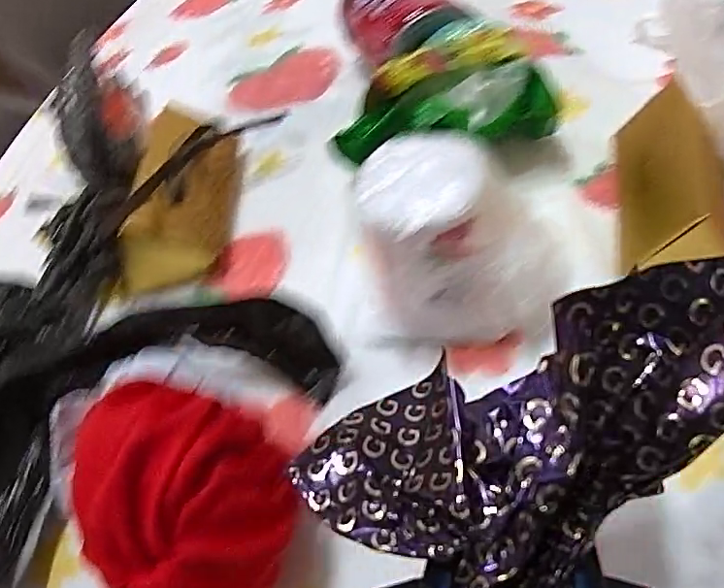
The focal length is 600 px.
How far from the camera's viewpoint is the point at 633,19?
0.368m

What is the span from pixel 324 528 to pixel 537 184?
0.186m

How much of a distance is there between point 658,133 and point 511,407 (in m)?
0.200

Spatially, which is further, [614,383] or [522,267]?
[522,267]

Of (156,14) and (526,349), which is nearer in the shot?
(526,349)

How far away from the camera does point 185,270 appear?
0.283 meters

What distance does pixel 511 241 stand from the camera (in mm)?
211

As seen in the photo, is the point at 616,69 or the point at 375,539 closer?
the point at 375,539

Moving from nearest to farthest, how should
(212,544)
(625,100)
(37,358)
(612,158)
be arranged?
(212,544) < (37,358) < (612,158) < (625,100)

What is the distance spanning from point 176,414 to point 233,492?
0.029 m

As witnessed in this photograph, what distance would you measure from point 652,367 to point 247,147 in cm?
30.6

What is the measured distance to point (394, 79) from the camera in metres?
0.269

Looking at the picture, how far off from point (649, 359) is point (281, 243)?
0.750 feet

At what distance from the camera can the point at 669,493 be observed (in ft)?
0.590

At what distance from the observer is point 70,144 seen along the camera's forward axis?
310 millimetres

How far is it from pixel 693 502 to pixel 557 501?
132mm

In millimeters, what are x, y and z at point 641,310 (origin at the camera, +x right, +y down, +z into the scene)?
(42, 2, 82)

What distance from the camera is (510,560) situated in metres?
0.085

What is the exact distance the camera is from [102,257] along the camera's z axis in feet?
0.919

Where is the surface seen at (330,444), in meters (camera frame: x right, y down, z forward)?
(-0.007, 0.028, 0.112)

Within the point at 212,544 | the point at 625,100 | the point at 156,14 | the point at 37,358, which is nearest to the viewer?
the point at 212,544

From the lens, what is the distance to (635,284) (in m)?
0.083

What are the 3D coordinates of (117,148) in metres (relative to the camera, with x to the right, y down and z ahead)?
(-0.135, -0.081, 0.299)
